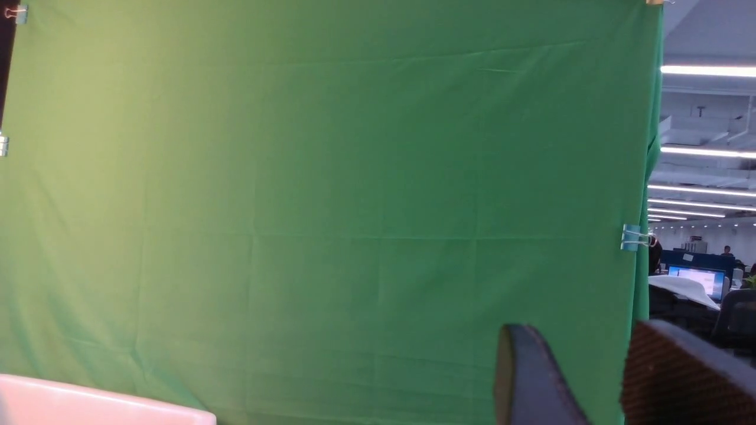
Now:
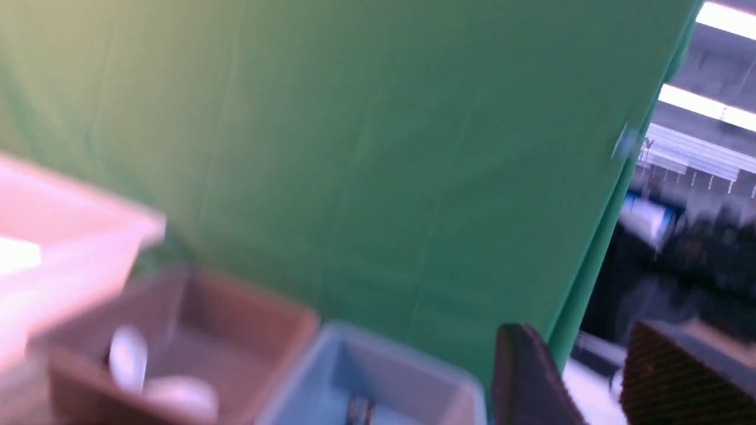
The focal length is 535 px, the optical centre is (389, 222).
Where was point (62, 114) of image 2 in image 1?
[109, 331]
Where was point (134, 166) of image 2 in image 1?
[179, 363]
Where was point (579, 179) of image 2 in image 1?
[597, 278]
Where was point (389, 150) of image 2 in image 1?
[410, 293]
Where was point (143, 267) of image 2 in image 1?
out of view
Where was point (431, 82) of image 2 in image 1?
[432, 222]
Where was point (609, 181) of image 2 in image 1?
[627, 273]
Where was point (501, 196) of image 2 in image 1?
[527, 312]
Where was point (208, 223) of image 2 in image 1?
[256, 403]
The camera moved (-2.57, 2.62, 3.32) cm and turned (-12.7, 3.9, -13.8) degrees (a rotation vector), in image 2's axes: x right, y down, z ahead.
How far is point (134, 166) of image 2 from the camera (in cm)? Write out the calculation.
Match in image 1: (179, 363)
Lens distortion: small
Corrected for the turn = (179, 363) rotated by (12.7, -3.9, 13.8) degrees = (127, 186)
Disparity in y = 186 - 166 = 20 px
Pixels from centre = 186 - 222 = -36 px
Depth = (focal length · move down - pixels from centre · move ahead) / disparity = (535 · 2.62 - (-36) · 3.32) / 20 = (1401.7 - (-119.52)) / 20 = 1521.22 / 20 = 76.1 cm
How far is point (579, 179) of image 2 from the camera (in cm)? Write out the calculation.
Match in image 1: (597, 278)
Lens distortion: small
Corrected for the turn = (597, 278) rotated by (12.7, -3.9, 13.8) degrees = (550, 203)
Disparity in x = 550 - 579 = -29 px
Pixels from centre = 550 - 389 = 161 px
Depth = (focal length · move right - pixels from centre · move ahead) / disparity = (535 · (-2.57) - 161 · 3.32) / (-29) = (-1374.95 - 534.52) / (-29) = -1909.47 / (-29) = 65.8 cm
